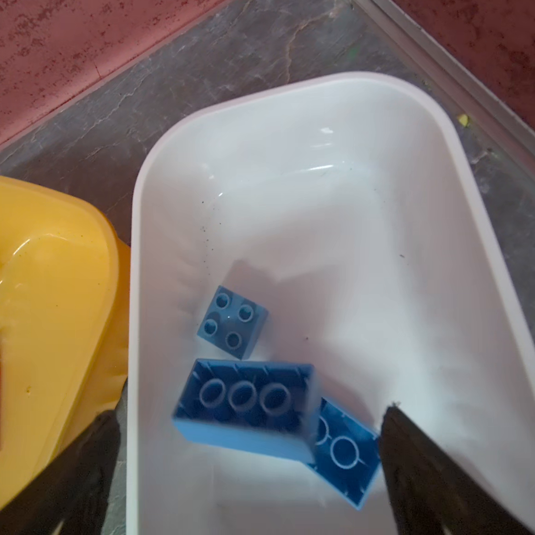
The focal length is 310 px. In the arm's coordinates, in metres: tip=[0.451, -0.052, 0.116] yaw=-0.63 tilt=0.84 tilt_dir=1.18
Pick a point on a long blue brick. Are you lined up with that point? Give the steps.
Long blue brick: at (245, 408)
Where the gripper would land if lowered straight down: (267, 412)
Offset right in the picture ≈ -0.010 m
Offset up in the picture ≈ 0.002 m
Picture right, in the arm's axes = (cos(yaw), sin(yaw)) = (cos(-0.63), sin(-0.63)) = (0.808, -0.589)
Picture up, in the arm's axes = (-sin(yaw), cos(yaw)) = (0.589, 0.808)
Move = offset right × picture right + offset up × picture up = -0.010 × (0.808, -0.589) + 0.002 × (0.589, 0.808) = (-0.007, 0.008) m
New position = tip + move = (0.451, -0.052) + (-0.007, 0.008) = (0.444, -0.044) m
Distance to move = √((-0.007)² + 0.008²) = 0.011 m
Lined up (within 0.02 m)? 0.011 < 0.02, so yes
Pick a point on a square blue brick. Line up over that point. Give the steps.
Square blue brick: at (229, 322)
Where the gripper would land if lowered straight down: (267, 412)
Offset right in the picture ≈ -0.028 m
Offset up in the picture ≈ 0.042 m
Picture right, in the arm's axes = (cos(yaw), sin(yaw)) = (cos(-0.63), sin(-0.63)) = (0.808, -0.589)
Picture up, in the arm's axes = (-sin(yaw), cos(yaw)) = (0.589, 0.808)
Move = offset right × picture right + offset up × picture up = -0.028 × (0.808, -0.589) + 0.042 × (0.589, 0.808) = (0.002, 0.050) m
New position = tip + move = (0.451, -0.052) + (0.002, 0.050) = (0.453, -0.002) m
Distance to move = √(0.002² + 0.050²) = 0.050 m
Lined up already (within 0.02 m)? 0.050 ≥ 0.02, so no
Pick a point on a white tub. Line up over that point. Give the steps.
White tub: at (430, 214)
Where the gripper would land if lowered straight down: (267, 412)
Offset right in the picture ≈ 0.086 m
Offset up in the picture ≈ 0.089 m
Picture right, in the arm's axes = (cos(yaw), sin(yaw)) = (cos(-0.63), sin(-0.63)) = (0.808, -0.589)
Picture up, in the arm's axes = (-sin(yaw), cos(yaw)) = (0.589, 0.808)
Move = offset right × picture right + offset up × picture up = 0.086 × (0.808, -0.589) + 0.089 × (0.589, 0.808) = (0.122, 0.021) m
New position = tip + move = (0.451, -0.052) + (0.122, 0.021) = (0.573, -0.031) m
Distance to move = √(0.122² + 0.021²) = 0.124 m
Lined up already (within 0.02 m)? 0.124 ≥ 0.02, so no
